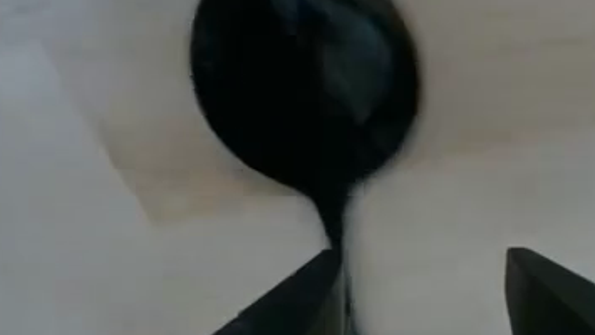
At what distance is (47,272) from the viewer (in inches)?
5.50

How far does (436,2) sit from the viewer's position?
0.09m

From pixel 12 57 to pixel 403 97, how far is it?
0.238 feet

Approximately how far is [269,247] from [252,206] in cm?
1.2

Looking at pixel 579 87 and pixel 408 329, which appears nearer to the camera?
pixel 579 87

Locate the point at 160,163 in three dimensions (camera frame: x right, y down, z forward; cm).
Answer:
(-2.8, -0.1, 11.8)

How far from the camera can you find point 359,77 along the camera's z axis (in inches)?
3.96

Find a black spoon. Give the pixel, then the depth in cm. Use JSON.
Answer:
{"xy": [305, 59], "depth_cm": 10.0}

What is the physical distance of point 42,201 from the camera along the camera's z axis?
0.13m

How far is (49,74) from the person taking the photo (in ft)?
0.36

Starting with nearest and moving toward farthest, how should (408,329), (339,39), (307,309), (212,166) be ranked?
1. (307,309)
2. (339,39)
3. (212,166)
4. (408,329)

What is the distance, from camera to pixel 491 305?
0.13 meters

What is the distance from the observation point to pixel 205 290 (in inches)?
5.44

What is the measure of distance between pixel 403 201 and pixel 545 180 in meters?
0.03

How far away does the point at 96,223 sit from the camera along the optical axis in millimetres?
129

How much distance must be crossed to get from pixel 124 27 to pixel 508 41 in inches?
2.72

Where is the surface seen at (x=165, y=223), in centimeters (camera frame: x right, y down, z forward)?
(-2.9, 1.3, 12.7)

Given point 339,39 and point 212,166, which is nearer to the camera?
point 339,39
